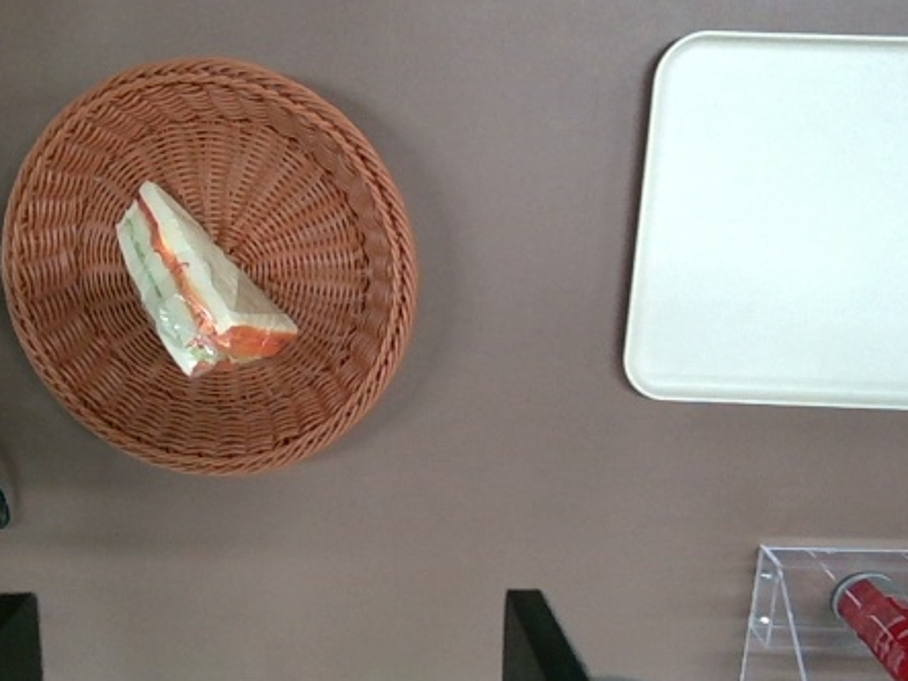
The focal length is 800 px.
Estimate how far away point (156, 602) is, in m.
0.687
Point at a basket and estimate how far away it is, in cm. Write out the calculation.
Pixel: (269, 167)
Edge pixels: (3, 266), (415, 266)
Size in pixels = 415 - 3 = 412 px
True size ~ 28.9 cm
Distance from the camera = focal length * true size / size in pixels = 800 * 28.9 / 412 = 56.1 cm
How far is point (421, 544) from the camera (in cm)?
66.0
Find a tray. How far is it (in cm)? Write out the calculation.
Pixel: (833, 243)
Edge pixels: (825, 404), (834, 37)
Size in pixels = sqrt((834 - 825)**2 + (404 - 37)**2) = 367 px
True size ~ 26.8 cm
Distance from the camera = focal length * true size / size in pixels = 800 * 26.8 / 367 = 58.4 cm
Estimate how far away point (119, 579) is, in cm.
68.3
